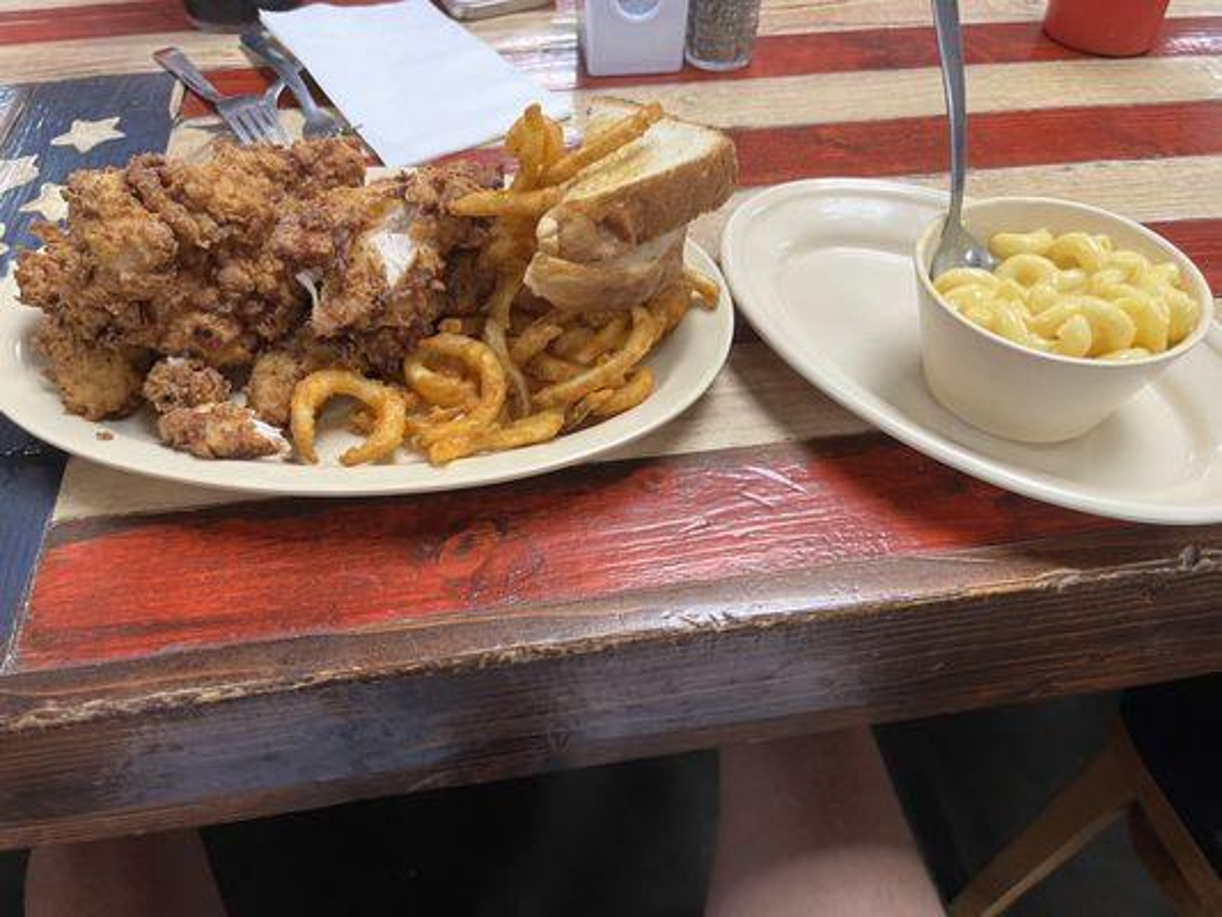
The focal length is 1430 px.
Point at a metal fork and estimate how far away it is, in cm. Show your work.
Pixel: (232, 108)
Edges: (157, 53), (290, 140)
Size in pixels = √((290 − 157)² + (140 − 53)²) = 159 px
Physical size ≈ 7.9 cm
Distance = focal length × physical size / size in pixels = 1430 × 7.9 / 159 = 71.1 cm
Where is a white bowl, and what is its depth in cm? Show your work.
Pixel: (1025, 372)
Edges: (934, 395), (1179, 251)
Size in pixels = √((1179 − 934)² + (395 − 251)²) = 284 px
Physical size ≈ 10.1 cm
Distance = focal length × physical size / size in pixels = 1430 × 10.1 / 284 = 50.9 cm
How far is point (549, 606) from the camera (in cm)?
47.4
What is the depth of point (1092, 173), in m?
0.718
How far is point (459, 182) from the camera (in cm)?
53.3
